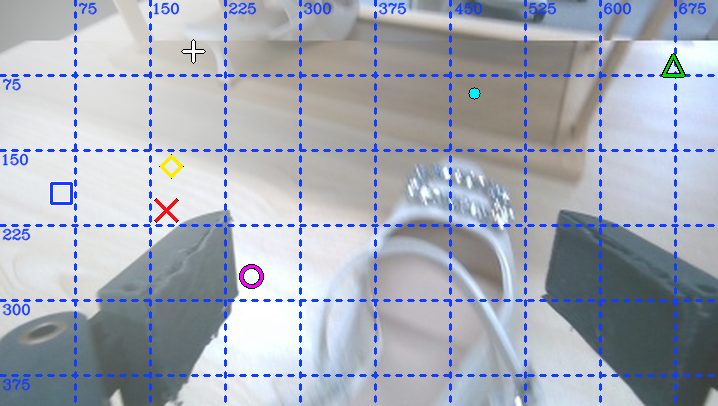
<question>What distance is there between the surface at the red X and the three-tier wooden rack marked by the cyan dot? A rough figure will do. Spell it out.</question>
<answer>twenty-six centimetres</answer>
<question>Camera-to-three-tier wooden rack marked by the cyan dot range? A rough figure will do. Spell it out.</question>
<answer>thirty-two centimetres</answer>
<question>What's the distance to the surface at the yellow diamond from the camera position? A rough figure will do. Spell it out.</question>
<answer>twenty-eight centimetres</answer>
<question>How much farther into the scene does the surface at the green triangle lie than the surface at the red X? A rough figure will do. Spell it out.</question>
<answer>eight centimetres</answer>
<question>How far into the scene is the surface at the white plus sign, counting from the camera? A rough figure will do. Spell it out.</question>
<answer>forty centimetres</answer>
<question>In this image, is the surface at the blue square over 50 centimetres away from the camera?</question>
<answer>no</answer>
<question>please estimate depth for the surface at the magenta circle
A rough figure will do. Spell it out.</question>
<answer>twenty-two centimetres</answer>
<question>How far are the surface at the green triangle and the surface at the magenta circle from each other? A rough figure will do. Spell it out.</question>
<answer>forty-one centimetres</answer>
